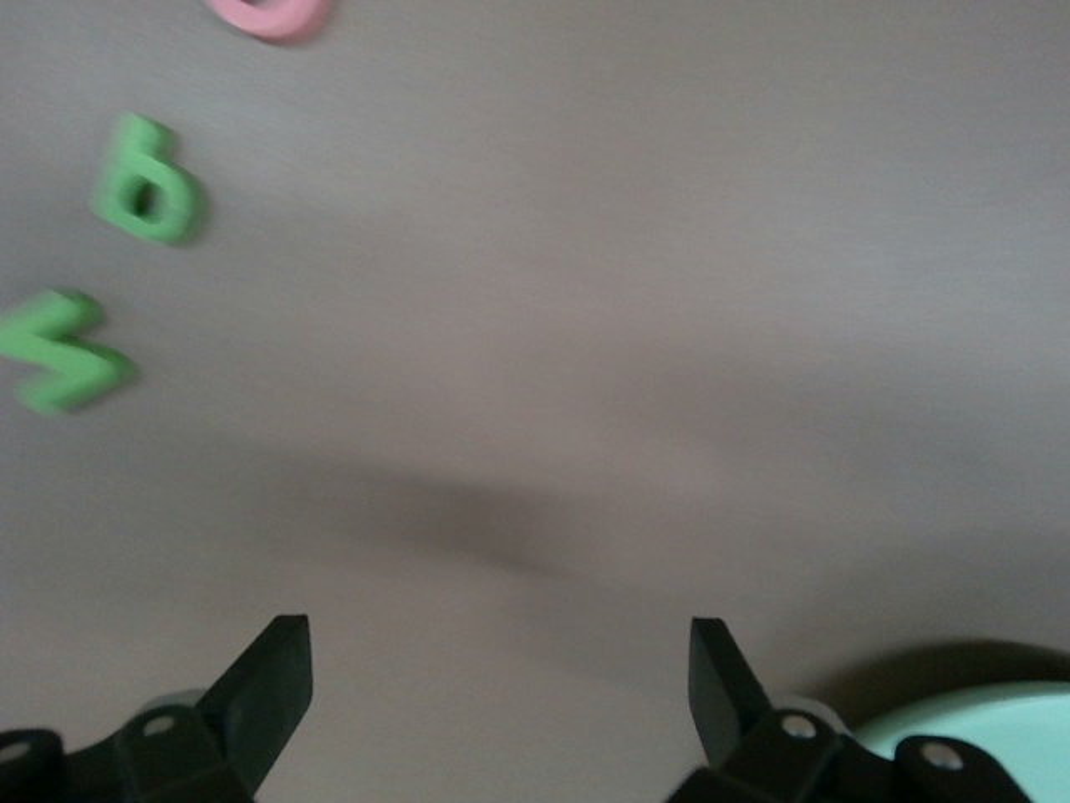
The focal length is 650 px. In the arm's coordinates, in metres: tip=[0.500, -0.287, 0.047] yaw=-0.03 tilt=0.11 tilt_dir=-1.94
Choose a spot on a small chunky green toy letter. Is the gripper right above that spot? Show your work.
Small chunky green toy letter: pixel (146, 196)
Where the gripper would land: (516, 560)
Gap right in the picture ≈ -0.109 m
Gap up in the picture ≈ 0.122 m
Picture right, in the arm's axes = (cos(yaw), sin(yaw)) = (cos(-0.03), sin(-0.03)) = (1.000, -0.030)
Picture up, in the arm's axes = (-sin(yaw), cos(yaw)) = (0.030, 1.000)
Move = gap right × picture right + gap up × picture up = -0.109 × (1.000, -0.030) + 0.122 × (0.030, 1.000) = (-0.105, 0.125) m
Goal = tip + move = (0.500, -0.287) + (-0.105, 0.125) = (0.395, -0.162) m
Distance to move = √((-0.105)² + 0.125²) = 0.163 m
Lined up (within 0.02 m)? 0.163 ≥ 0.02, so no
